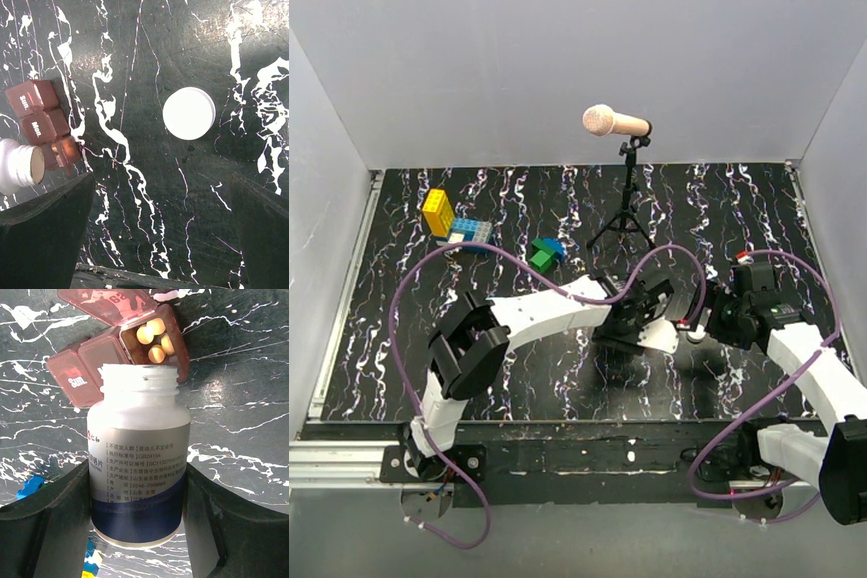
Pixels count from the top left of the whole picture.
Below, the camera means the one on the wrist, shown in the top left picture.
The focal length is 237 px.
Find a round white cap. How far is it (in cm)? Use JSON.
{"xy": [189, 113], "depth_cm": 17.8}
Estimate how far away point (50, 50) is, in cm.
21.5
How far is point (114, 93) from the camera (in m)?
0.208
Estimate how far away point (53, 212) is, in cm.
9.4
